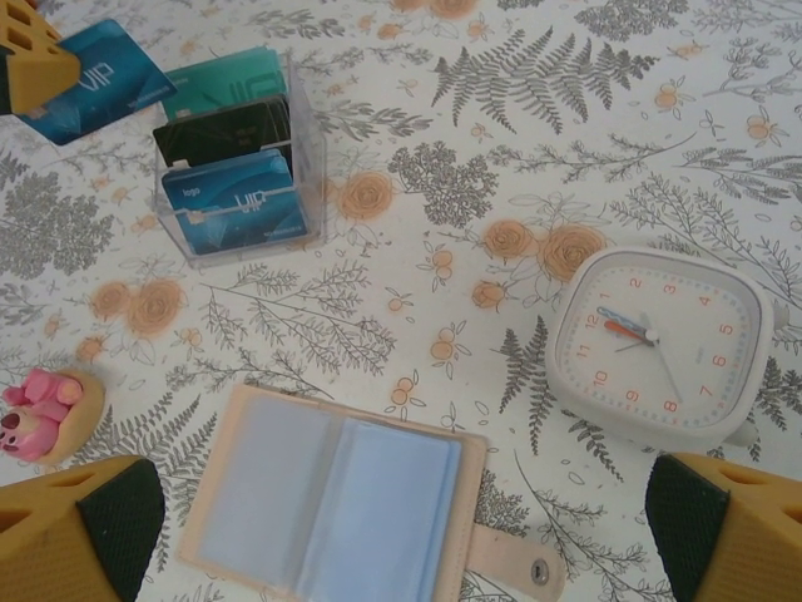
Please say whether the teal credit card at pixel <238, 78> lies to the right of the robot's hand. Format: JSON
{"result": false}
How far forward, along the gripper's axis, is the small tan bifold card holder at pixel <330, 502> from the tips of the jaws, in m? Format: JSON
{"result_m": 0.124}
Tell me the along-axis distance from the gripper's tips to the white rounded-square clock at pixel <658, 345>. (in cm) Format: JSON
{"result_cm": 13.3}
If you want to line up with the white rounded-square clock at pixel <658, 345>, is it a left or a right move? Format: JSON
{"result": "right"}
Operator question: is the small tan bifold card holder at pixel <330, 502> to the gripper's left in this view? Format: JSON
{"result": true}
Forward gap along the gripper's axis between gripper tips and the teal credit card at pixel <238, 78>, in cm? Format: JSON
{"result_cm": 30.0}
